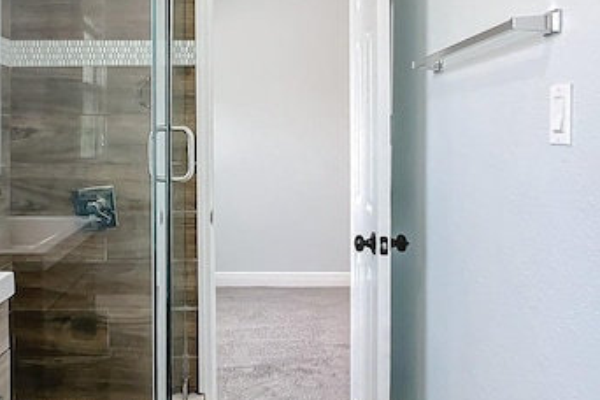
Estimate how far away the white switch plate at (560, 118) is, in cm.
132.0
